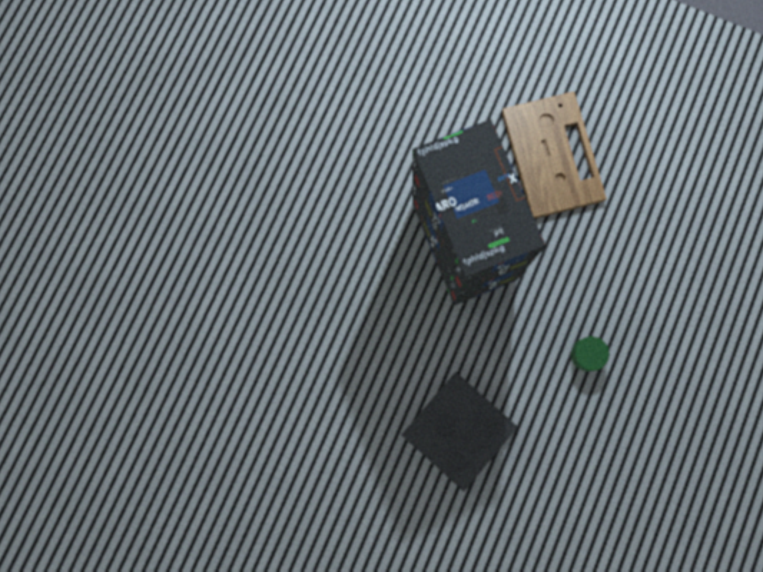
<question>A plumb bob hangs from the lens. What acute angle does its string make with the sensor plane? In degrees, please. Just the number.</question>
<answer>82</answer>
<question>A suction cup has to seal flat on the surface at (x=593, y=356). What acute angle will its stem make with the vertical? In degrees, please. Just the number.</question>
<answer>0</answer>
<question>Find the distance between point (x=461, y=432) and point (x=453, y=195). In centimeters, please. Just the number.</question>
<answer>30</answer>
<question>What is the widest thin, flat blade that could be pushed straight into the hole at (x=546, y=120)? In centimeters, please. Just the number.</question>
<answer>2</answer>
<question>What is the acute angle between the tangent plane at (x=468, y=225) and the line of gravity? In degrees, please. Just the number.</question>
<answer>90</answer>
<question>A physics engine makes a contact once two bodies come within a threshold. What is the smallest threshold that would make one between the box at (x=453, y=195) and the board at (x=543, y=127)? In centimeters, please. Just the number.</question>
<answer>4</answer>
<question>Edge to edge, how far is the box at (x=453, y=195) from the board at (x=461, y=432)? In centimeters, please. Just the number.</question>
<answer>7</answer>
